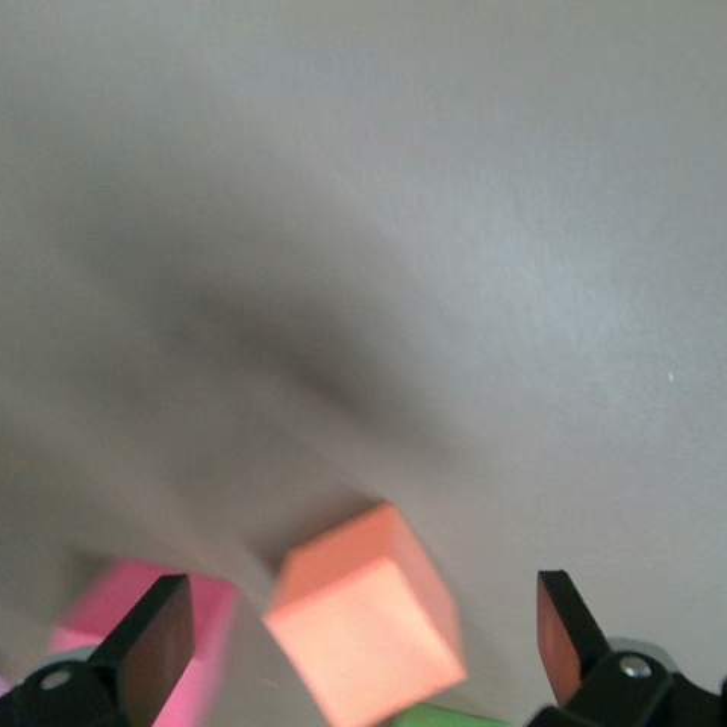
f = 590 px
to line up with the gripper, the pink block near (114,594) should go in the frame to the right.
If the orange-pink block near (362,614) were picked up and set down at the pink block near (114,594), it would have traveled across the image to the left.
